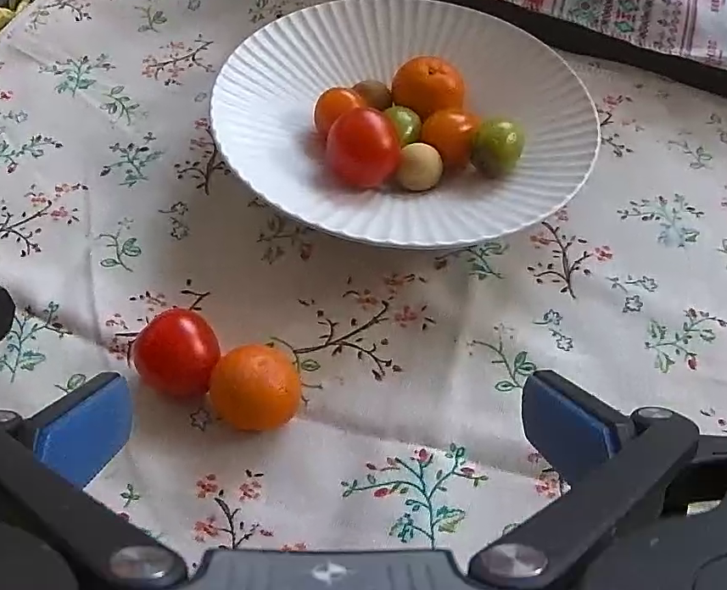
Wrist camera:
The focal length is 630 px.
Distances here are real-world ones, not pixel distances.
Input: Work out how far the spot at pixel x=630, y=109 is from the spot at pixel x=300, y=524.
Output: Roughly 33.4 cm
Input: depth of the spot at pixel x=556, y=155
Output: Roughly 31.8 cm
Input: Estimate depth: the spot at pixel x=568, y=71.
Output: Roughly 34.6 cm
